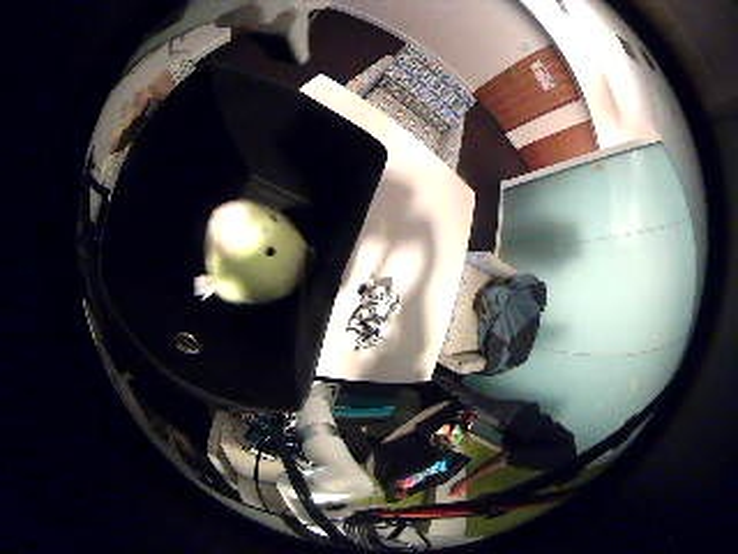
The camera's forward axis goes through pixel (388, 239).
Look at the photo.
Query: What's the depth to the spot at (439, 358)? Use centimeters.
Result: 98.2
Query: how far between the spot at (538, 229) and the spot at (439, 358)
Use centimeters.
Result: 201.4
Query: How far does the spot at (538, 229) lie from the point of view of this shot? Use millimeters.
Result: 1803
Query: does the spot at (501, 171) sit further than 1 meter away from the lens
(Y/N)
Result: Y
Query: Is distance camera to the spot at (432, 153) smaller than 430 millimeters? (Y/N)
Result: N
